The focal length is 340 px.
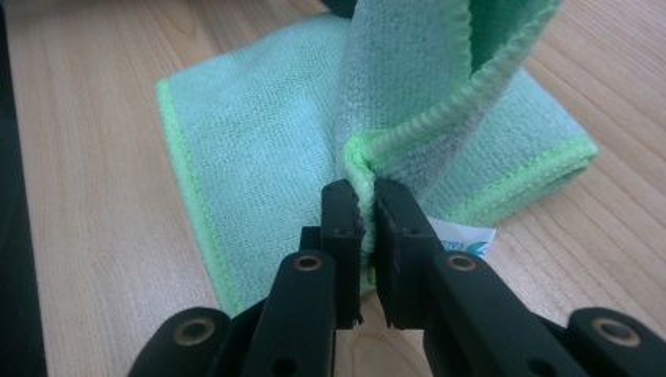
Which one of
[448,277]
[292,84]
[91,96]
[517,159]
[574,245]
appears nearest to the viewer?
[448,277]

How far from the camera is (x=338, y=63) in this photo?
0.141m

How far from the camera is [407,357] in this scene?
0.104m

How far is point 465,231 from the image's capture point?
88 mm

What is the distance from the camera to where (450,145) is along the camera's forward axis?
0.286 feet

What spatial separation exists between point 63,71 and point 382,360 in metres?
0.217

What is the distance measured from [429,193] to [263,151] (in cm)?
6.1

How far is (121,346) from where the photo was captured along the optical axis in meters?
0.117

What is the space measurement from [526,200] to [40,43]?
0.880 ft

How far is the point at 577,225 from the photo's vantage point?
113 mm

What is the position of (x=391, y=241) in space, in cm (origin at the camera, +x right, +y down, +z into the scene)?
(1.3, 1.2, 7.4)

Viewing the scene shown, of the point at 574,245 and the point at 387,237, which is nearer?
the point at 387,237

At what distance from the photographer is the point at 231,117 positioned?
5.68 inches

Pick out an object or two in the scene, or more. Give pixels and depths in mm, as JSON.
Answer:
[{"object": "green cloth", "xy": [259, 148], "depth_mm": 126}]

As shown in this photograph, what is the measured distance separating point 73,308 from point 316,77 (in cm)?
12.7

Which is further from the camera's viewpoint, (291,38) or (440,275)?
(291,38)

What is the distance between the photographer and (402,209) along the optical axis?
8.0cm

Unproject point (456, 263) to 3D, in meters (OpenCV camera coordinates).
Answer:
(0.025, 0.015, 0.068)
